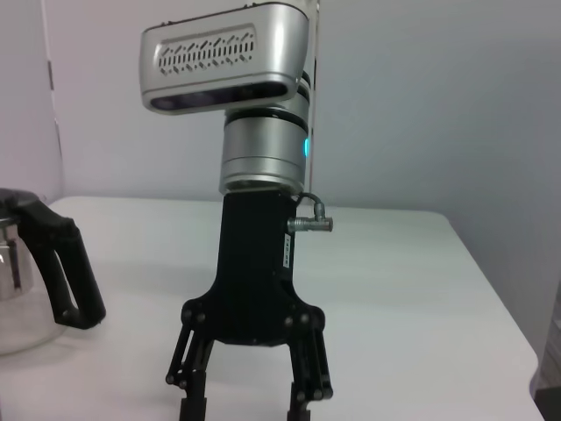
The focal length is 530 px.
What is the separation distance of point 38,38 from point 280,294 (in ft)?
2.13

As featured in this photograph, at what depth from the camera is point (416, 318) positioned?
50.9 centimetres

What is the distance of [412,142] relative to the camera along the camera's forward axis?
81.1cm

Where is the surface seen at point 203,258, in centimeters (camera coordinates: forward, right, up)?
(63.2, -8.4, -5.2)

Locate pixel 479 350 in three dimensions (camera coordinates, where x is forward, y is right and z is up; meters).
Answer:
(0.462, 0.175, -0.117)

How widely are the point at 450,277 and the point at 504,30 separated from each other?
1.249 feet

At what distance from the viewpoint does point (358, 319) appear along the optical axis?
50.5 cm

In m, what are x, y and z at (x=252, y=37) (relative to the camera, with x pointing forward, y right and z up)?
(0.271, -0.012, 0.090)

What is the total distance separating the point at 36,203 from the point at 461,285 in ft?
1.41

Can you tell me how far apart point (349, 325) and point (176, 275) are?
0.20 meters

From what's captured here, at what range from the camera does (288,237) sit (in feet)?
1.04

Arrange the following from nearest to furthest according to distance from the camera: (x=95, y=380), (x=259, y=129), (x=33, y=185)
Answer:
1. (x=259, y=129)
2. (x=95, y=380)
3. (x=33, y=185)

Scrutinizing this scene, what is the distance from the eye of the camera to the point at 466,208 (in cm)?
84.3

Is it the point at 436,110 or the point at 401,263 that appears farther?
the point at 436,110

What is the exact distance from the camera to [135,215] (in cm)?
77.4

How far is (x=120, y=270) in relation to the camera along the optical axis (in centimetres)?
59.6

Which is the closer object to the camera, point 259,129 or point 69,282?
point 259,129

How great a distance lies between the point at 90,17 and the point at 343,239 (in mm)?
476

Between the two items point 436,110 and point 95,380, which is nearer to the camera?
point 95,380

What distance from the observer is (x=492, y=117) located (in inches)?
31.22

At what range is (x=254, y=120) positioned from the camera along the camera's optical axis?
0.31m

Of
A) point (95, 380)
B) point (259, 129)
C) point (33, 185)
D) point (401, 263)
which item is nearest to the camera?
point (259, 129)

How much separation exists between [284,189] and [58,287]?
234 millimetres
